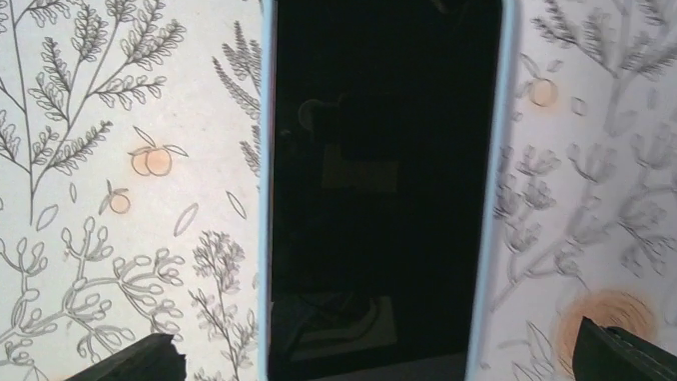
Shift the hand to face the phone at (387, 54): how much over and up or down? Left: 0.001 metres; up: 0.056 metres
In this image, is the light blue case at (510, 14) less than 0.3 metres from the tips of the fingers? Yes
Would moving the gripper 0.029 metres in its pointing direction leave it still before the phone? Yes
